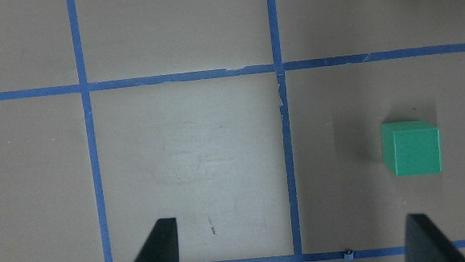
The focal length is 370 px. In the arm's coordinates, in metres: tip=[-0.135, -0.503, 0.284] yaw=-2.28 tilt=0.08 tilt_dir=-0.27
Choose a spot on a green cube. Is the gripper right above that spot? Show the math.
Green cube: at (412, 152)
Going straight down, the gripper lands at: (280, 127)
Offset right in the picture ≈ 0.139 m
Offset up in the picture ≈ -0.023 m
Picture right, in the arm's axes = (cos(yaw), sin(yaw)) = (cos(-2.28), sin(-2.28)) = (-0.651, -0.759)
Picture up, in the arm's axes = (-sin(yaw), cos(yaw)) = (0.759, -0.651)
Move = offset right · picture right + offset up · picture up = 0.139 · (-0.651, -0.759) + (-0.023) · (0.759, -0.651) = (-0.108, -0.091) m
Goal = tip + move = (-0.135, -0.503) + (-0.108, -0.091) = (-0.243, -0.594) m
Distance to move = √((-0.108)² + (-0.091)²) = 0.141 m
Lined up (within 0.02 m)? 0.141 ≥ 0.02, so no
